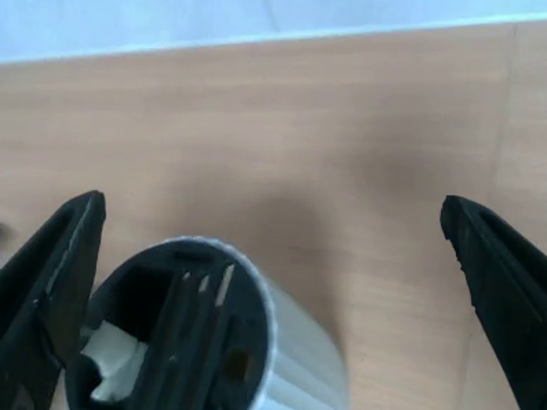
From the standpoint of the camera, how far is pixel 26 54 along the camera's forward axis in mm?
883

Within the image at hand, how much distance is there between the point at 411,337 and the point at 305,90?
0.343m

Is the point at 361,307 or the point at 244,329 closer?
the point at 244,329

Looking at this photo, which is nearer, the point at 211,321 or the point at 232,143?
the point at 211,321

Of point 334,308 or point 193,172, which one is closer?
point 334,308

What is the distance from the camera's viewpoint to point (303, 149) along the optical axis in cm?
58.4

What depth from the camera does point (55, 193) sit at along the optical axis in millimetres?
720

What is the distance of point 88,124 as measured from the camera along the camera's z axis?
29.49 inches

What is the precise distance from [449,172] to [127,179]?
0.450 metres

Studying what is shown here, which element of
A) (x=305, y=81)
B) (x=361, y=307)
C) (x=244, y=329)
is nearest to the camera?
(x=244, y=329)

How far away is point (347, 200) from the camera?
529 mm

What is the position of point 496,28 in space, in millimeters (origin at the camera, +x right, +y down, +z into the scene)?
(251, -200, 534)

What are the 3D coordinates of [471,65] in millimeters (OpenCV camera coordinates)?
(222, -158, 531)

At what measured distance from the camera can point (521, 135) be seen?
19.01 inches

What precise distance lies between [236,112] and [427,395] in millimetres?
432

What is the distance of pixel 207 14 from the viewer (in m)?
0.646

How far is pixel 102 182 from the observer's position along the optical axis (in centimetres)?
68.5

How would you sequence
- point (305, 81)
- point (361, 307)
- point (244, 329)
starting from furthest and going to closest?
point (305, 81) > point (361, 307) > point (244, 329)

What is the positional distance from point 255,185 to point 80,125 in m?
0.367

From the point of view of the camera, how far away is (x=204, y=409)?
0.245m

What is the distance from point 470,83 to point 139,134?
0.475m

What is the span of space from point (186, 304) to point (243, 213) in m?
0.295

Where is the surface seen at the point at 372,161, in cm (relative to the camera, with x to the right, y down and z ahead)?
(11.4, -5.0, 53.9)
